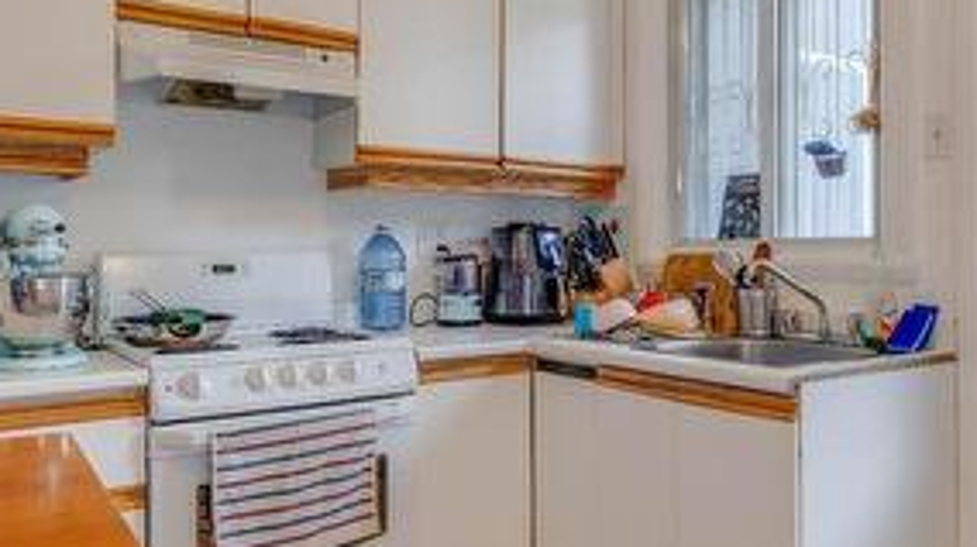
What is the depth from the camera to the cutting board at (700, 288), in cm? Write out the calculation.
Opposite edges: (664, 258), (739, 330)
Real size parallel to the image plane ≈ 30.1 cm
Apparent size = sqrt((739 - 664)^2 + (330 - 258)^2) = 104 px
Focal length ≈ 900 px
Distance from the camera = focal length * real size / apparent size = 900 * 30.1 / 104 = 260.5 cm
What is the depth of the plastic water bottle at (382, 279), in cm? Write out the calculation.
Opposite edges: (382, 224), (382, 333)
Real size parallel to the image plane ≈ 32.3 cm
Apparent size = 333 - 224 = 109 px
Distance from the camera = focal length * real size / apparent size = 900 * 32.3 / 109 = 266.7 cm
